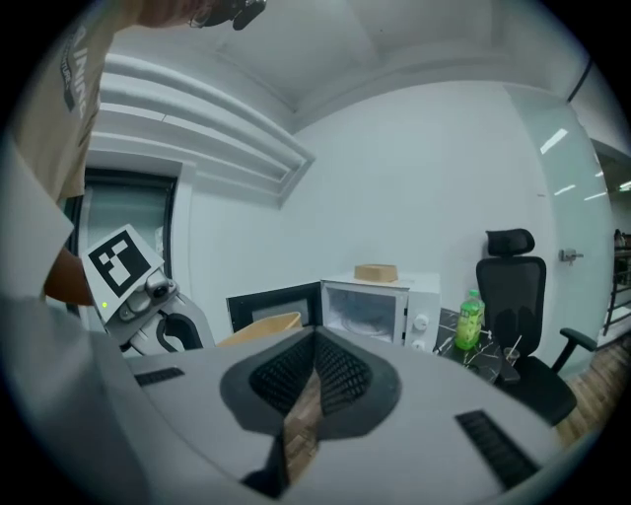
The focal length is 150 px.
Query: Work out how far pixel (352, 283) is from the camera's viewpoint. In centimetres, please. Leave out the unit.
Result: 49.5
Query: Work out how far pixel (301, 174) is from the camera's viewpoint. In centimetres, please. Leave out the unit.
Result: 141.5
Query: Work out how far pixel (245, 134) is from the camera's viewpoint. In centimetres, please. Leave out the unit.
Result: 91.5
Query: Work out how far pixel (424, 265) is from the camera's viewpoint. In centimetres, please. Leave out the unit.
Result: 84.8
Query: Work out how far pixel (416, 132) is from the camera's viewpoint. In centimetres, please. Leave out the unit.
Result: 80.5
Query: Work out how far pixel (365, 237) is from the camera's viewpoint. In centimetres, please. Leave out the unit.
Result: 107.5
